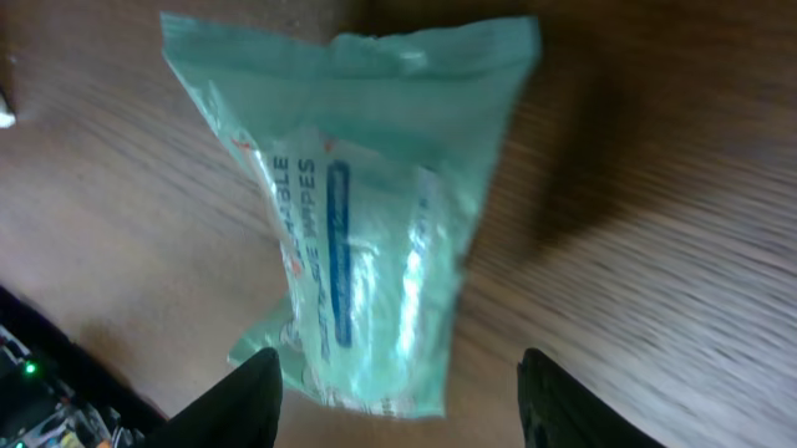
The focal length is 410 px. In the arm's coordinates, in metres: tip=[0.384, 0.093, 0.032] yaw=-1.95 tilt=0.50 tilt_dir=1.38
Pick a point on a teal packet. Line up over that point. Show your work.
Teal packet: pixel (358, 120)
Where the gripper would land: (418, 335)
Offset right in the image ≈ -0.016 m
Offset up in the image ≈ 0.054 m
Image right, in the arm's axes = (cos(yaw), sin(yaw)) = (cos(-1.95), sin(-1.95)) = (-0.370, -0.929)
Image up, in the arm's axes = (-sin(yaw), cos(yaw)) = (0.929, -0.370)
Move = offset right · image right + offset up · image up = -0.016 · (-0.370, -0.929) + 0.054 · (0.929, -0.370) = (0.056, -0.005) m
Target = tip + move = (0.384, 0.093) + (0.056, -0.005) = (0.440, 0.088) m
Distance to move = √(0.056² + (-0.005)²) = 0.056 m
Already lined up (within 0.02 m)? 0.056 ≥ 0.02, so no
